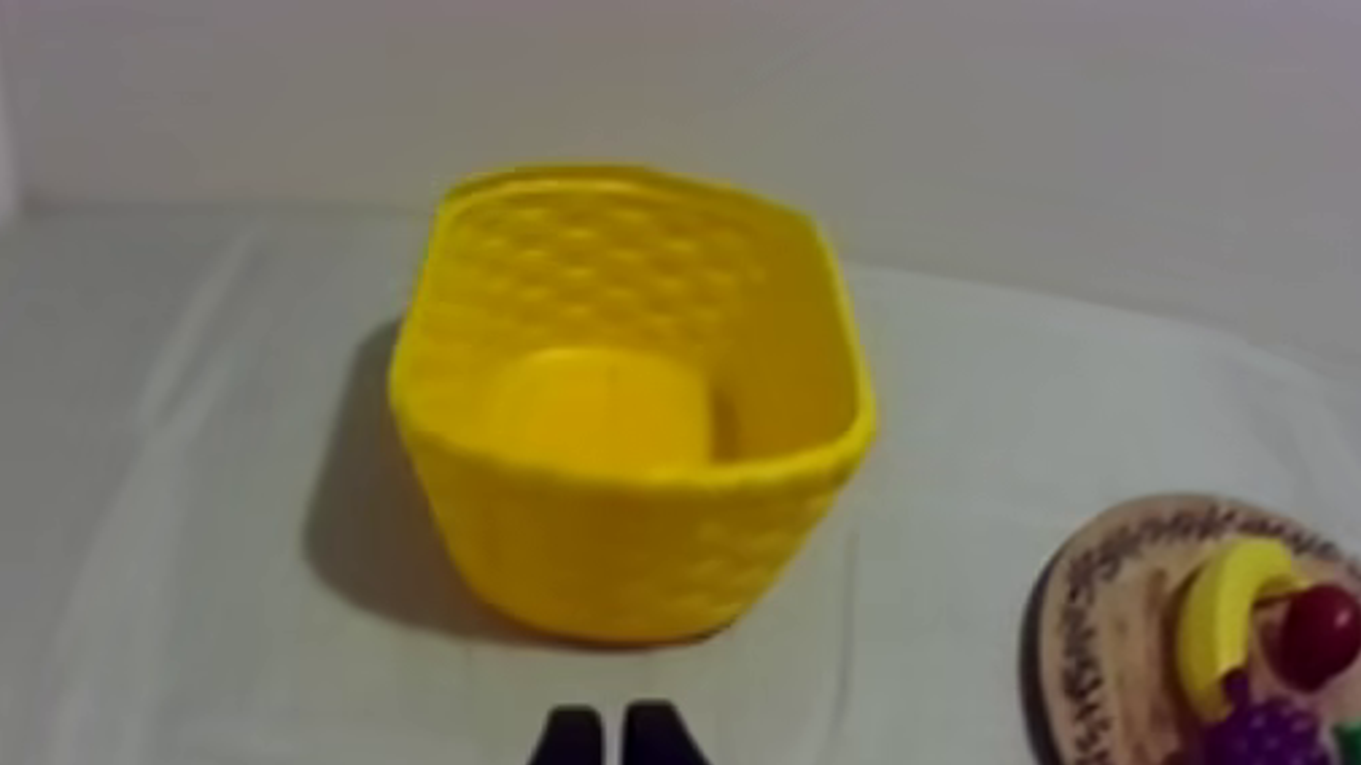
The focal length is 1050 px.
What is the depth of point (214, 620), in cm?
43.9
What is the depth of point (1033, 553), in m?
0.526
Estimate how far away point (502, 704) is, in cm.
42.7
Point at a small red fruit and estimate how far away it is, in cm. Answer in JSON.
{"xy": [1327, 620], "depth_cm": 44.9}
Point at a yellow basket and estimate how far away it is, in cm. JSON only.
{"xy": [629, 383], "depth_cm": 57.4}
